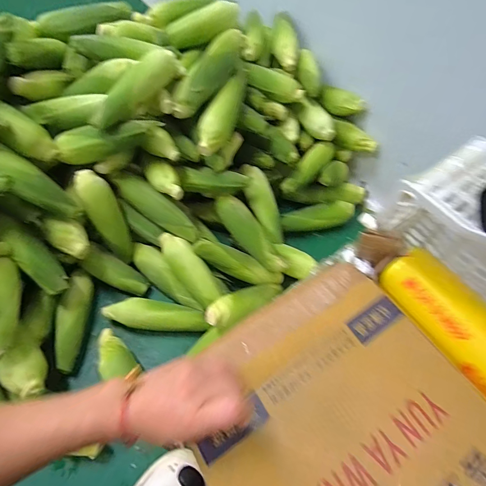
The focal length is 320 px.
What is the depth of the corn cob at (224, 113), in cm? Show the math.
Endpoints: (242, 69), (203, 155)
Real size ≈ 21.3 cm
Size in pixels = sqrt((242 - 203)^2 + (155 - 69)^2) = 94 px
Distance = focal length * real size / size in pixels = 320 * 21.3 / 94 = 72.5 cm
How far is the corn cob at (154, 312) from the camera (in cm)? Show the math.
Endpoints: (101, 311), (208, 325)
Real size ≈ 23.3 cm
Size in pixels = sqrt((208 - 101)^2 + (325 - 311)^2) = 108 px
Distance = focal length * real size / size in pixels = 320 * 23.3 / 108 = 69.0 cm
